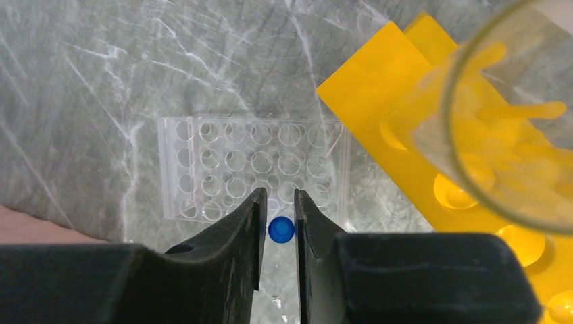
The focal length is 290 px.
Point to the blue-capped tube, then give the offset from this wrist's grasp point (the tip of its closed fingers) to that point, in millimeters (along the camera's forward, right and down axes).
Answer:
(281, 229), offset (-12, 1, 13)

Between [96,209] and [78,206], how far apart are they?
22mm

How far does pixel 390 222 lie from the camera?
21.0cm

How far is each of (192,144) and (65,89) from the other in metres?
0.139

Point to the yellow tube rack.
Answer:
(376, 94)

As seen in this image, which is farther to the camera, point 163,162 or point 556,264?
point 163,162

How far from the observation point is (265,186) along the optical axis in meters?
0.229

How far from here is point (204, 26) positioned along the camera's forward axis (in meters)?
0.222

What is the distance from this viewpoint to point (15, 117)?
0.286 meters

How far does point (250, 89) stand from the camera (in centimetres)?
22.1

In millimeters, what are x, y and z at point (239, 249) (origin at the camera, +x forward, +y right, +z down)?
(81, -14, 25)

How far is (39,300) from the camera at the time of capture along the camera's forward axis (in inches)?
1.18

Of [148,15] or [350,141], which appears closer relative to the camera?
[350,141]

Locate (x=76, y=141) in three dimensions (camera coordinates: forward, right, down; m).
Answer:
(0.272, -0.202, -0.018)

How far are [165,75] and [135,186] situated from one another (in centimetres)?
10.3

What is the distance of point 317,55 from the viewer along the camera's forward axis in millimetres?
204

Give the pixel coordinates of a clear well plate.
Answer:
[223,162]

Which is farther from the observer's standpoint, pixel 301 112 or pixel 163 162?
pixel 163 162

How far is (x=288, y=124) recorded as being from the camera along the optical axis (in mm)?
217

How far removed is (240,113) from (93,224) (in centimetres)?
19.2
